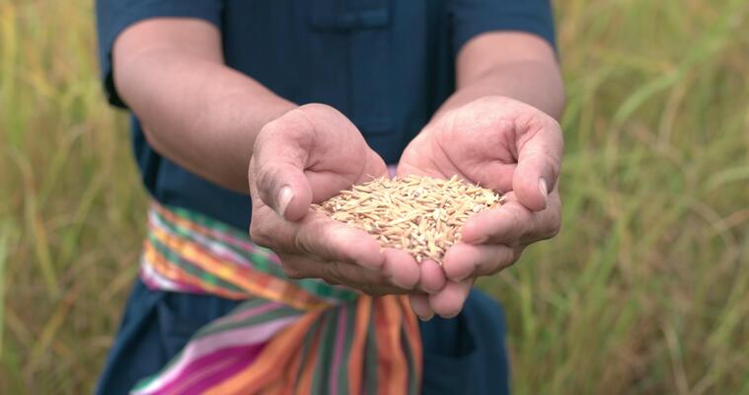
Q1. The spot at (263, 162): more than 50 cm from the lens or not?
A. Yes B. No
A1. A.

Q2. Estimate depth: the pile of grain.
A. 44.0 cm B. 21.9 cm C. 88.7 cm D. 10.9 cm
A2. C.

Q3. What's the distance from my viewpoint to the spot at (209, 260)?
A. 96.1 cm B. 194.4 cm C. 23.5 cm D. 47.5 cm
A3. A.

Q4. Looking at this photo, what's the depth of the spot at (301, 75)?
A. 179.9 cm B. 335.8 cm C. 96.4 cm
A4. C.

